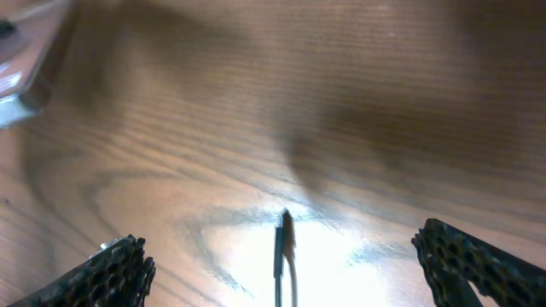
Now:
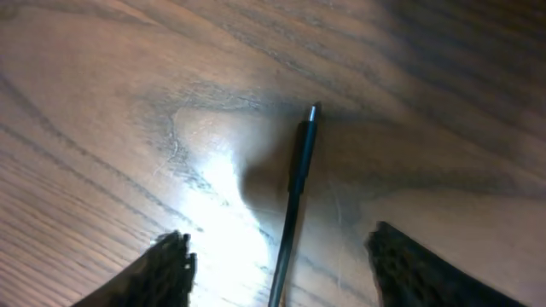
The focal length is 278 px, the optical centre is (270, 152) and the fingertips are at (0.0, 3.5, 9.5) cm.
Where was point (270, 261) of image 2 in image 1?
out of view
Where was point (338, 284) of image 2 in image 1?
out of view
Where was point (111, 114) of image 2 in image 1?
[164, 235]
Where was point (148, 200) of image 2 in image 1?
[194, 293]
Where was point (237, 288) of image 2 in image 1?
out of view
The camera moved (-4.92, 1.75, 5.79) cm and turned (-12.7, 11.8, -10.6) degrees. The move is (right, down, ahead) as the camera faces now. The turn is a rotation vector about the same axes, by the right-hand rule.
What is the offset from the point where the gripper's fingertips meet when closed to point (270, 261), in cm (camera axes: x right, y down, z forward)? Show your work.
In image 1: out of view, so can't triangulate
Estimated depth ≈ 13.4 cm
Right of the camera = (x - centre x) × depth / focal length = (270 - 270) × 13.4 / 278 = 0.0 cm
Down from the camera = (y - centre y) × depth / focal length = (261 - 152) × 13.4 / 278 = 5.3 cm
From the fingertips = (right, down, depth) - fingertips = (0.0, 5.3, 13.4) - (0.0, 3.5, 9.5) = (0.0, 1.8, 3.9) cm
Between the fingers? no
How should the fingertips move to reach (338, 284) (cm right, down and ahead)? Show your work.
In image 1: out of view, so can't triangulate
Estimated depth ≈ 13.0 cm
Right of the camera = (x - centre x) × depth / focal length = (338 - 270) × 13.0 / 278 = 3.2 cm
Down from the camera = (y - centre y) × depth / focal length = (284 - 152) × 13.0 / 278 = 6.2 cm
From the fingertips = (right, down, depth) - fingertips = (3.2, 6.2, 13.0) - (0.0, 3.5, 9.5) = (3.2, 2.7, 3.5) cm
Between the fingers? no
